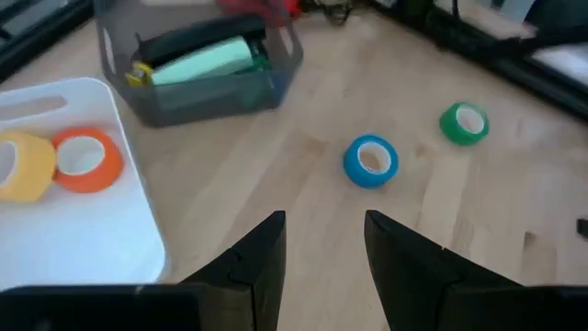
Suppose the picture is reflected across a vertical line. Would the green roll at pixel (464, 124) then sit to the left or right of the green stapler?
left
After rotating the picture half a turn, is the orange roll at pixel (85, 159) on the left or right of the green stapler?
right
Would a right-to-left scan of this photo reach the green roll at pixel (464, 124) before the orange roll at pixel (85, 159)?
yes
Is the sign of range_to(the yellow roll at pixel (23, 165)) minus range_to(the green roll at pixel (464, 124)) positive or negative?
negative
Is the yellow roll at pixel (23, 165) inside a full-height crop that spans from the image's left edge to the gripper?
yes
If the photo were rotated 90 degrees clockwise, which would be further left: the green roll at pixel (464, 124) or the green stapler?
the green roll
